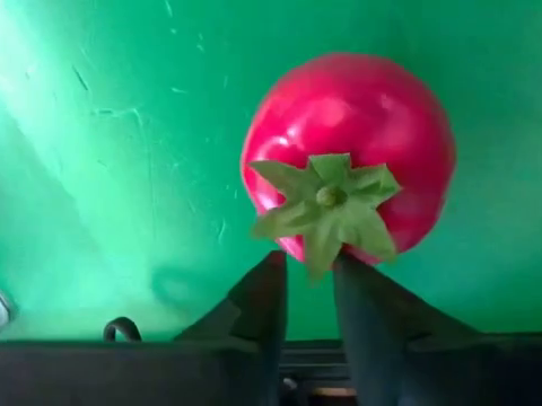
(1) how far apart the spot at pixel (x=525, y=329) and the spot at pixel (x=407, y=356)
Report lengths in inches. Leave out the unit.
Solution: 6.5
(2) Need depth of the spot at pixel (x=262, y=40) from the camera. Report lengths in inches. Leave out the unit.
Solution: 5.8
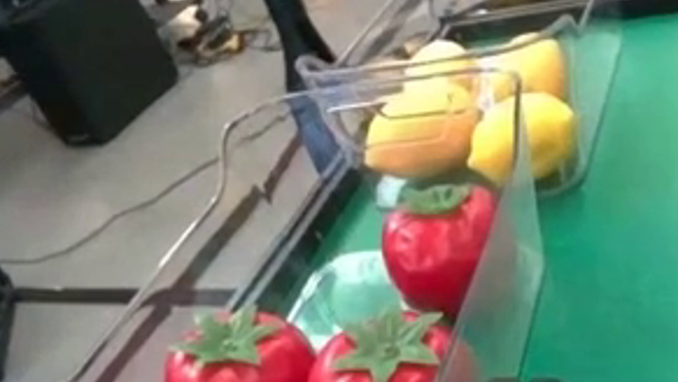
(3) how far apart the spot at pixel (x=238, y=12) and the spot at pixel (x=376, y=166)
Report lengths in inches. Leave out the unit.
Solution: 158.1
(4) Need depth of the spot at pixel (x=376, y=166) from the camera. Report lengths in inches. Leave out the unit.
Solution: 19.8
